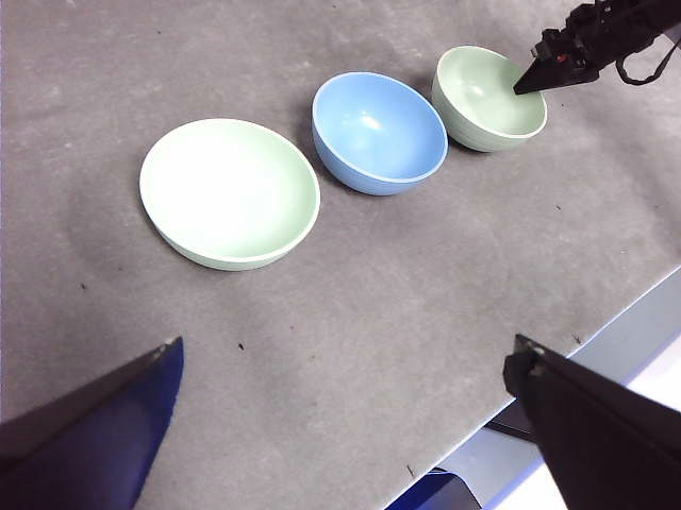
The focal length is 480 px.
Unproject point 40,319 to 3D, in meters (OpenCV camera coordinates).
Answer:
(-0.218, 0.045, 0.344)

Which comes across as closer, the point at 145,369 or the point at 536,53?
the point at 145,369

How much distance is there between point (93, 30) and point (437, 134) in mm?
362

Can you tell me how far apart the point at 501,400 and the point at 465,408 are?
0.04 metres

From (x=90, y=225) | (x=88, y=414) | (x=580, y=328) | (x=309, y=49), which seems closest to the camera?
(x=88, y=414)

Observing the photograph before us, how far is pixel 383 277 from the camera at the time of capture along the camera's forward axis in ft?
1.46

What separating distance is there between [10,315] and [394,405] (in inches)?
13.75

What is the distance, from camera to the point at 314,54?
568mm

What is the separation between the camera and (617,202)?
594 mm

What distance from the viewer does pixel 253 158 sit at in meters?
0.43

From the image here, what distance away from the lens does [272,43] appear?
1.826 feet

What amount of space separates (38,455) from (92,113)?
0.45m

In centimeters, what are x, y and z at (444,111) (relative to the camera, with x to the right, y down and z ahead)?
(10.3, -15.7, 52.3)

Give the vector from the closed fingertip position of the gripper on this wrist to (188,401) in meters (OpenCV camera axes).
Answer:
(-0.114, 0.077, 0.213)

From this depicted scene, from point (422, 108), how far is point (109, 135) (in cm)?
30.1

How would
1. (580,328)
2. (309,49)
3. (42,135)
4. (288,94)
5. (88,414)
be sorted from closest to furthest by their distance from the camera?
(88,414)
(42,135)
(580,328)
(288,94)
(309,49)

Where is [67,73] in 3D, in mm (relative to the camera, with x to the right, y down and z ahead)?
(-262, -170, 453)

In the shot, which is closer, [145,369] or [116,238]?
[145,369]

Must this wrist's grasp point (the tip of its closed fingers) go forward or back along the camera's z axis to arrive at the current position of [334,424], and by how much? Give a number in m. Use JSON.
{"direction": "back", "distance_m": 0.031}

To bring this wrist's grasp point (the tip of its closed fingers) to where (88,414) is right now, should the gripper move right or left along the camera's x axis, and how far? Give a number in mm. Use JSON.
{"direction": "left", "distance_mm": 41}

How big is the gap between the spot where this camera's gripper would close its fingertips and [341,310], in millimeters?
284

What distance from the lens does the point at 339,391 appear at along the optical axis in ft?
0.36

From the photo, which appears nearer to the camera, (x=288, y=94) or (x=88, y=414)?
(x=88, y=414)

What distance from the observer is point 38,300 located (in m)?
0.35

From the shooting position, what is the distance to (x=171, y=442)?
32.9cm

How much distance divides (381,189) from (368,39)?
0.881ft

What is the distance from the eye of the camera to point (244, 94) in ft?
1.66
